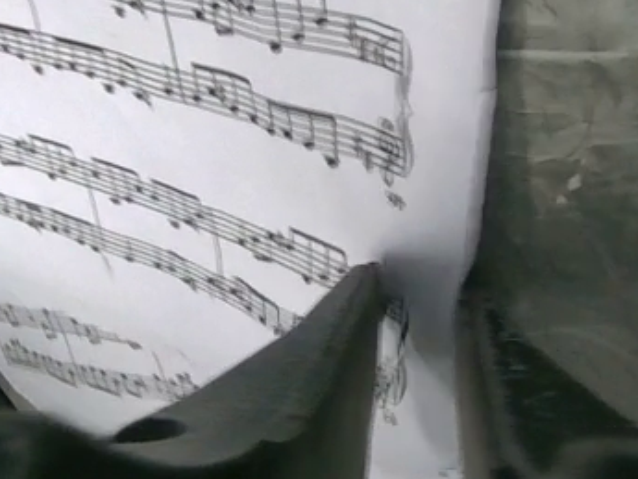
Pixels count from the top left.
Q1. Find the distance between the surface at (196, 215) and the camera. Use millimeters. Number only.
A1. 184

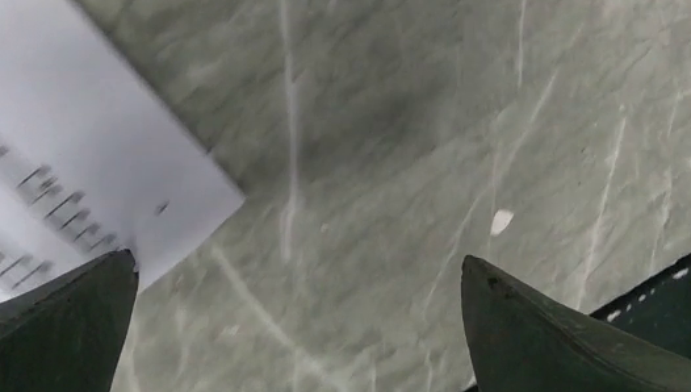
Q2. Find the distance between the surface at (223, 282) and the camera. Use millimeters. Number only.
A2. 177

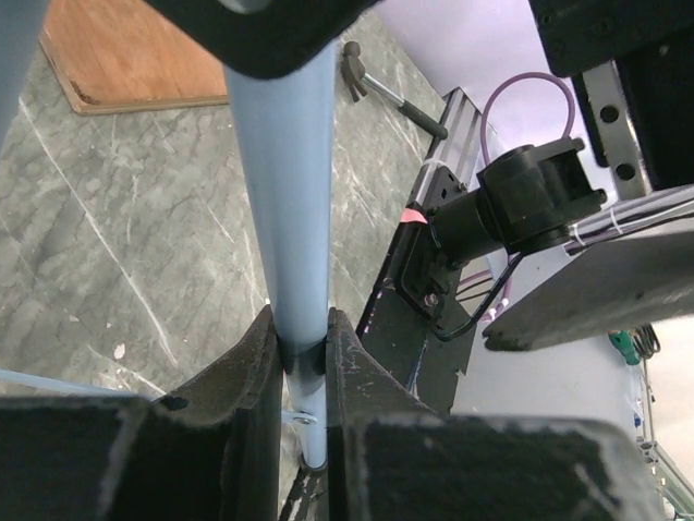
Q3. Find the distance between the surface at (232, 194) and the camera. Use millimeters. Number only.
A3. 335

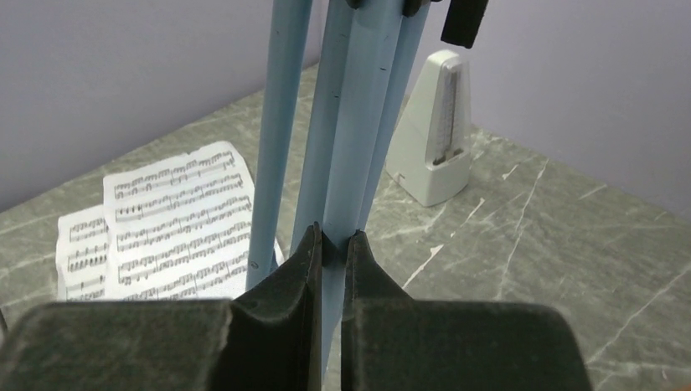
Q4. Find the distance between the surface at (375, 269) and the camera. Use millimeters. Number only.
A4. 100

